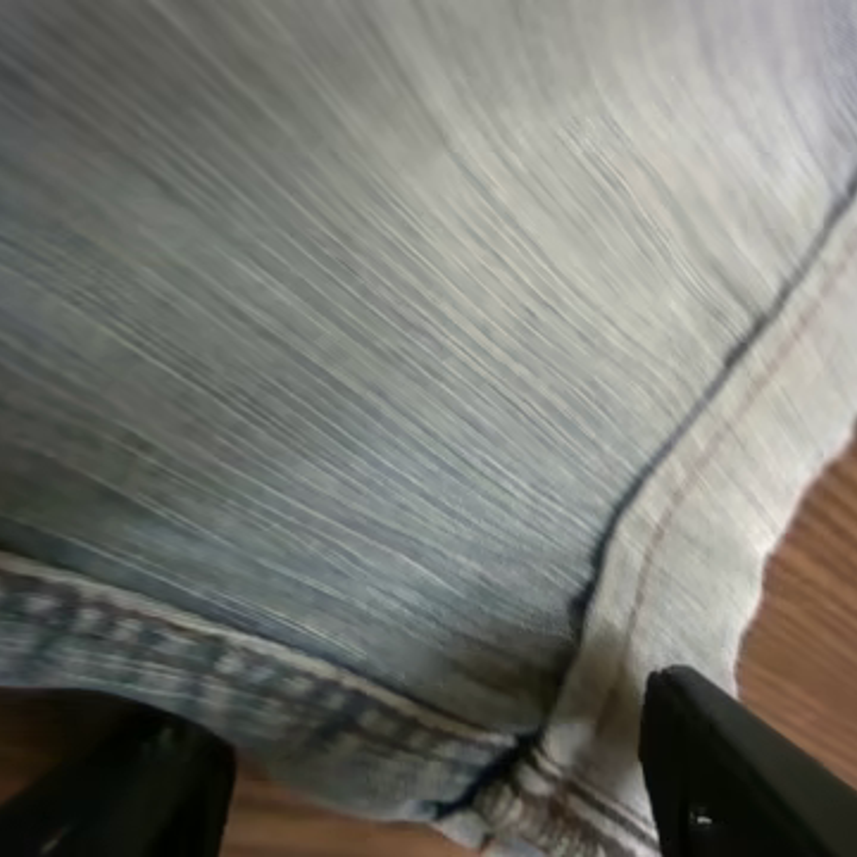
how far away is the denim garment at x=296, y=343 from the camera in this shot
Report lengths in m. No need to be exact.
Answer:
About 0.09 meters.
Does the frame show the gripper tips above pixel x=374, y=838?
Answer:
Yes.
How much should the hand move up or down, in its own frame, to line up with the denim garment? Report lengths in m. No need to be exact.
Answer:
Up 0.04 meters.
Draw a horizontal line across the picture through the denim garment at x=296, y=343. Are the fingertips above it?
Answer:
No.
